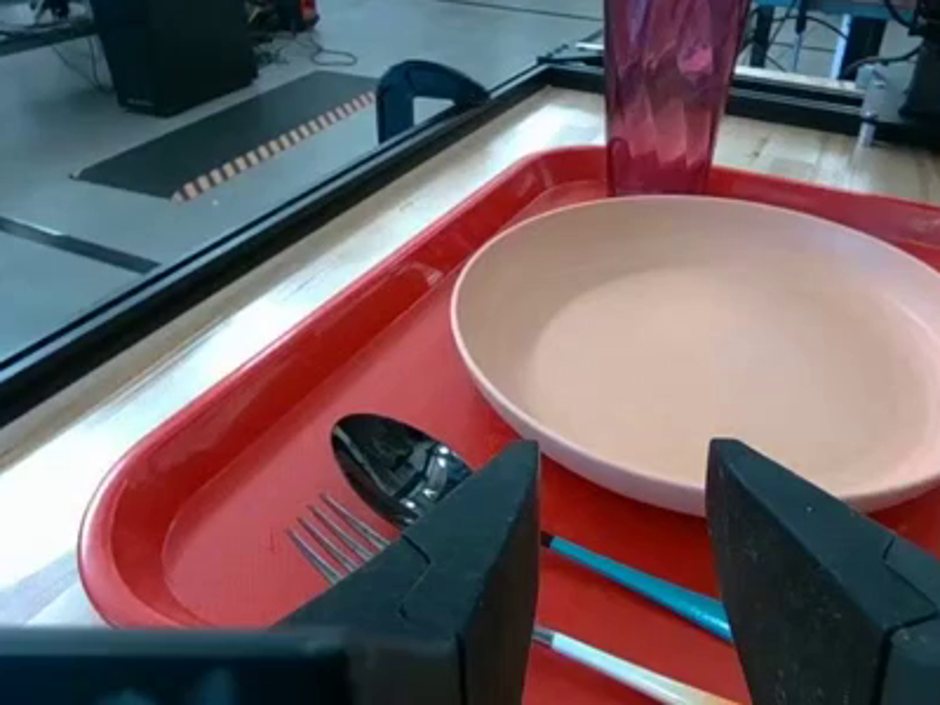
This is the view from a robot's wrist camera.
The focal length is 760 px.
(1) How far away along the pointing direction is the plate located at (729, 344) from the gripper fingertips?
Solution: 10.4 in ahead.
(2) How far away along the pointing direction is the tray located at (186, 551) from the gripper fingertips?
Solution: 5.2 in ahead.
(3) Should the TCP slide left or right to align with the tray located at (186, 551)?
Solution: For the tray located at (186, 551), it's left.
(4) gripper has to go right for the plate located at (729, 344)? Write 1 for yes and 0 for no.
Solution: 1
